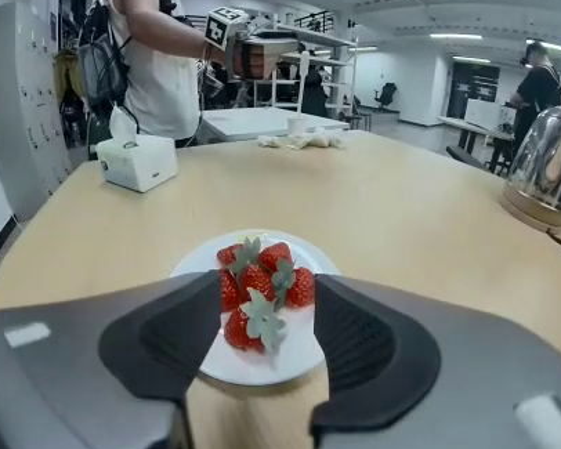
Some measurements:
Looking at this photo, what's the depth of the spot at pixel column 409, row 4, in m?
It's about 2.050 meters away.
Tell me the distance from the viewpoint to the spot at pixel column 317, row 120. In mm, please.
Estimated at 895 millimeters.
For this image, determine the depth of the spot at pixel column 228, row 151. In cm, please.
51.0 centimeters, roughly.
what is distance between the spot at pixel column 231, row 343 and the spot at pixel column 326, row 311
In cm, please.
About 8.0 centimeters apart.
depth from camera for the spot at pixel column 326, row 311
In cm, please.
The depth is 10.4 centimeters.
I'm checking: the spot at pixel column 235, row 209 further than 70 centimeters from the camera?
no
